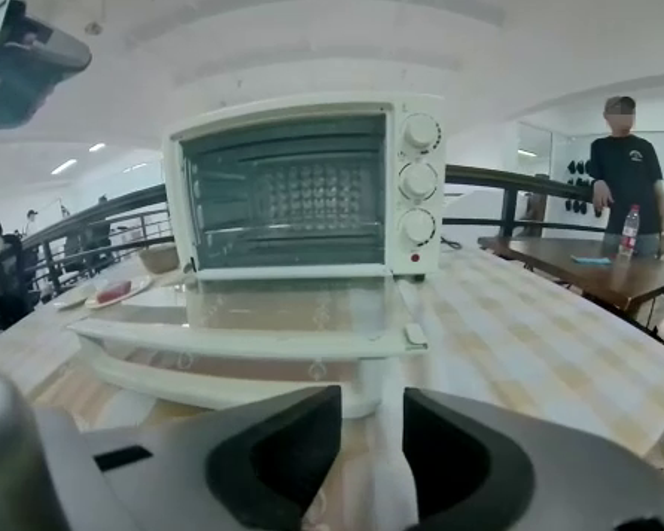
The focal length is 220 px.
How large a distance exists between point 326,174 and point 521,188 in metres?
1.01

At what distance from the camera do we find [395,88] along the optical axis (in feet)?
13.45

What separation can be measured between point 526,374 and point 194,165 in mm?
518

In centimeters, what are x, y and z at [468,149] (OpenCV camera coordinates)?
(257.4, -236.7, 367.6)

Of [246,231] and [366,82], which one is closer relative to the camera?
[246,231]

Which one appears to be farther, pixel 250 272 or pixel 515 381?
pixel 250 272

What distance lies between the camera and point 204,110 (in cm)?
452.9

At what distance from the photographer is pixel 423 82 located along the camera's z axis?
3.76 m

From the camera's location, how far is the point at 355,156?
0.34 m

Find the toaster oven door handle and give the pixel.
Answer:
[198, 381]

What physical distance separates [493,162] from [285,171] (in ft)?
13.78

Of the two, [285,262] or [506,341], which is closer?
[506,341]

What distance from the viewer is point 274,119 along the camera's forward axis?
0.29 m

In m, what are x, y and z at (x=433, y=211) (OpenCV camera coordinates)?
(0.138, -0.076, 0.285)

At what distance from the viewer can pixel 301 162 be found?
0.35 m

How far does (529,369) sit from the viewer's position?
0.443ft

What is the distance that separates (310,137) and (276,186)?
97mm

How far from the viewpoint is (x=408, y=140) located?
0.864ft
